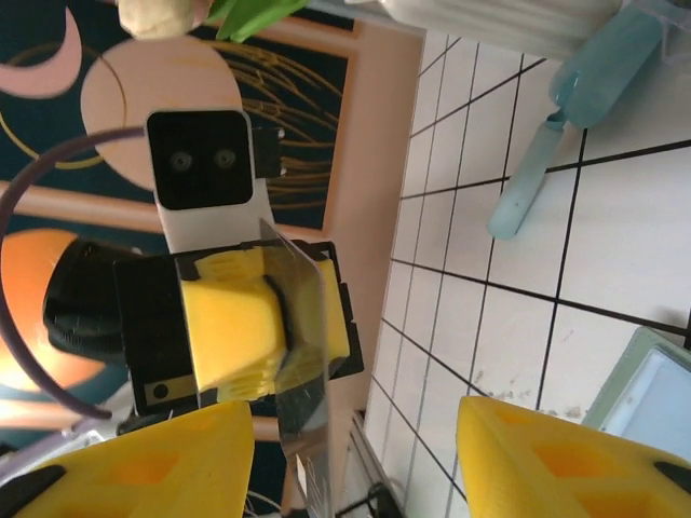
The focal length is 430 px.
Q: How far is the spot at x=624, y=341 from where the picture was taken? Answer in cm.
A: Close to 25.0cm.
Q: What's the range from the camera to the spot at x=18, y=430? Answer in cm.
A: That's 68.8cm.
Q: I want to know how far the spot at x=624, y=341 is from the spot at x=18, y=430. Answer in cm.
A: About 85.3cm apart.
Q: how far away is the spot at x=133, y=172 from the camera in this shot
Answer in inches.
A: It's roughly 26.9in from the lens.
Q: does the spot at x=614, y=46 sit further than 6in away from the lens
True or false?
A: True
